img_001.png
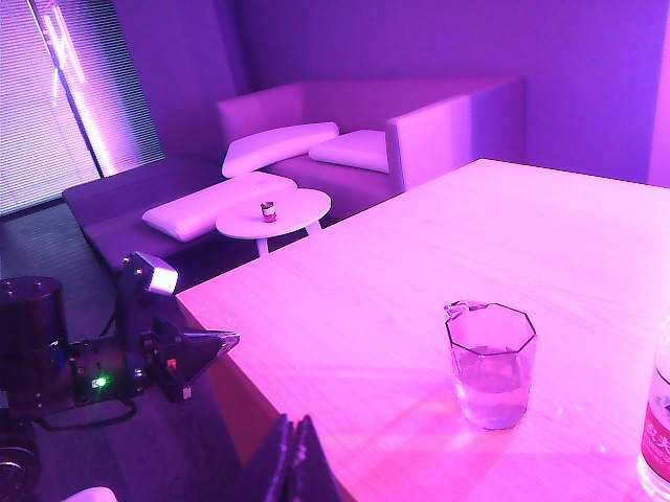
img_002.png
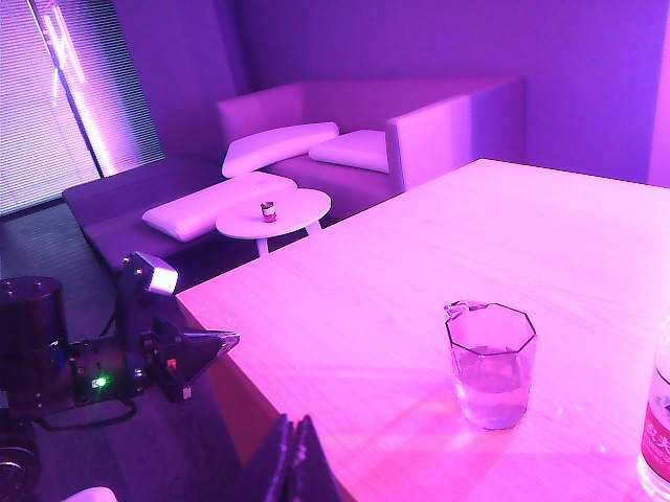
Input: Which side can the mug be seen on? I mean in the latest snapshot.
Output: right
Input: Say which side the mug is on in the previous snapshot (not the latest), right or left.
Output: right
